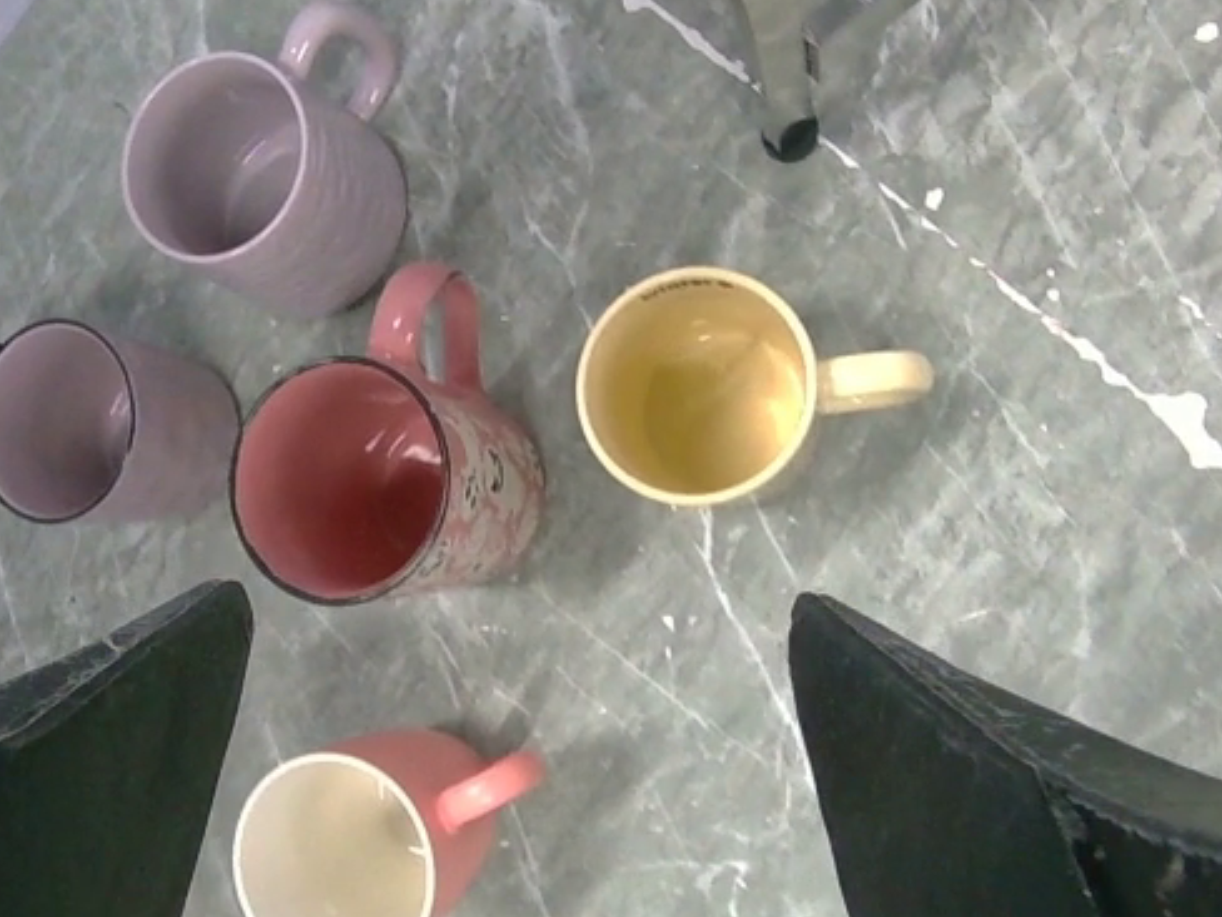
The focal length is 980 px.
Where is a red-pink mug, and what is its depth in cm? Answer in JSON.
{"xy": [361, 838], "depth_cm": 43.7}
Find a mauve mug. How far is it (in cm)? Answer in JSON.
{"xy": [266, 186], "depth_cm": 48.3}
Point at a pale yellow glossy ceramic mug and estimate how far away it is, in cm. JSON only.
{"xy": [707, 387], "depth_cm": 41.5}
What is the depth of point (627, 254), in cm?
43.5
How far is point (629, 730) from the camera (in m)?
0.42
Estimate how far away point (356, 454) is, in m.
0.42
